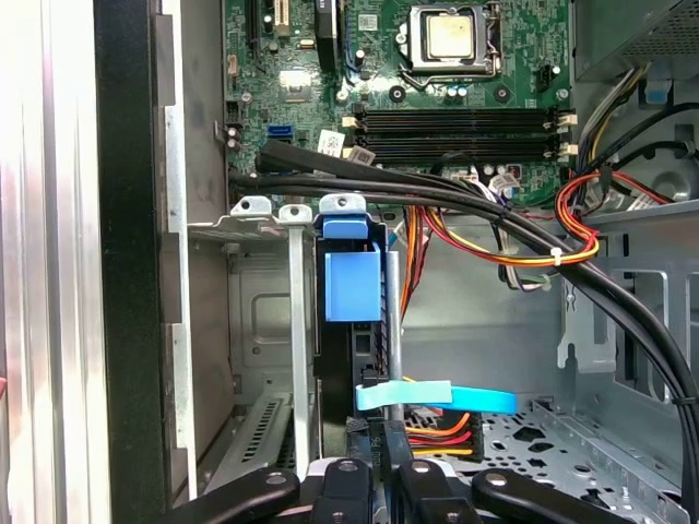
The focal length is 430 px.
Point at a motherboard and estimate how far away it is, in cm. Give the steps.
Pixel: (416, 82)
Endpoints: (226, 102), (569, 102)
Size in pixels = 569 - 226 = 343 px
Actual size ≈ 24.1 cm
Depth = focal length * actual size / size in pixels = 430 * 24.1 / 343 = 30.2 cm
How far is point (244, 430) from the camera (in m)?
0.247
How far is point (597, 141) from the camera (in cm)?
30.5
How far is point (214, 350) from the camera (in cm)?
26.4
